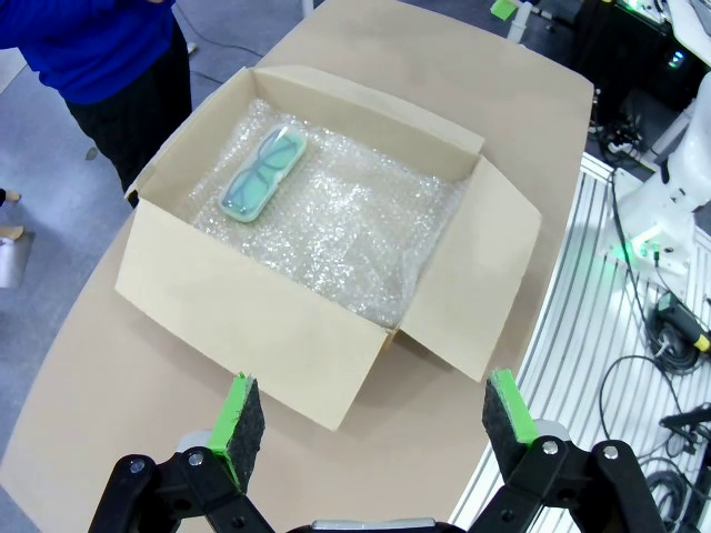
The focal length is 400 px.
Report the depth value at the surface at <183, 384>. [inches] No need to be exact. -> 18 in
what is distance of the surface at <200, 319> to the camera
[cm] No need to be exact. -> 44 cm
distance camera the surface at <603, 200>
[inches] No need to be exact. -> 30 in
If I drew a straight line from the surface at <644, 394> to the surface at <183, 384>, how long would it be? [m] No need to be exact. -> 0.79 m
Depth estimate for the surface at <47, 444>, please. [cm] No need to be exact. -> 42 cm
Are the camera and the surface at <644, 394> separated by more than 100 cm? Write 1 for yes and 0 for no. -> 0
